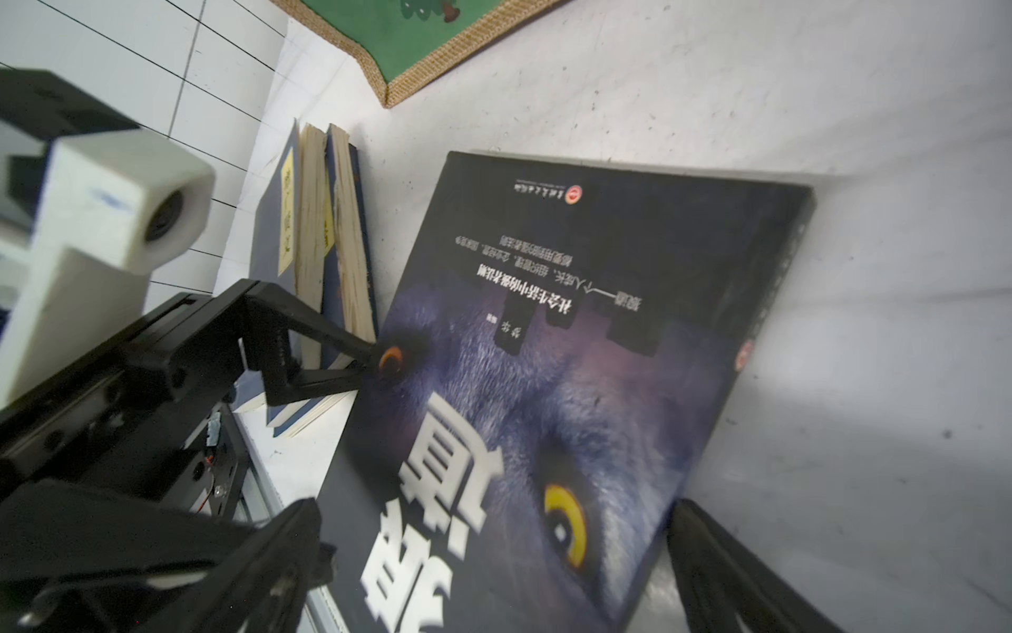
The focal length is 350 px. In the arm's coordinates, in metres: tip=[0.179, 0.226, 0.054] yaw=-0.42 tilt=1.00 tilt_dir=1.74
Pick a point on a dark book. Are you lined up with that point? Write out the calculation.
Dark book: at (588, 286)
Where the gripper would land if it went straight down: (538, 507)
Gap right in the picture ≈ 0.023 m
Gap up in the picture ≈ 0.063 m
Picture right, in the arm's axes = (cos(yaw), sin(yaw)) = (cos(-0.42), sin(-0.42)) = (0.913, -0.408)
Picture up, in the arm's axes = (-sin(yaw), cos(yaw)) = (0.408, 0.913)
Move = gap right · picture right + gap up · picture up = 0.023 · (0.913, -0.408) + 0.063 · (0.408, 0.913) = (0.047, 0.048) m
New position = tip + move = (0.179, 0.226) + (0.047, 0.048) = (0.226, 0.274) m
Distance to move = √(0.047² + 0.048²) = 0.067 m
Lined up (within 0.02 m)? 0.067 ≥ 0.02, so no
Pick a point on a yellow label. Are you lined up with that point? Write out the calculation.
Yellow label: at (286, 253)
Where the gripper would land if it went straight down: (538, 507)
Gap right in the picture ≈ -0.192 m
Gap up in the picture ≈ 0.135 m
Picture right, in the arm's axes = (cos(yaw), sin(yaw)) = (cos(-0.42), sin(-0.42)) = (0.913, -0.408)
Picture up, in the arm's axes = (-sin(yaw), cos(yaw)) = (0.408, 0.913)
Move = gap right · picture right + gap up · picture up = -0.192 · (0.913, -0.408) + 0.135 · (0.408, 0.913) = (-0.120, 0.202) m
New position = tip + move = (0.179, 0.226) + (-0.120, 0.202) = (0.059, 0.428) m
Distance to move = √((-0.120)² + 0.202²) = 0.235 m
Lined up (within 0.02 m)? 0.235 ≥ 0.02, so no
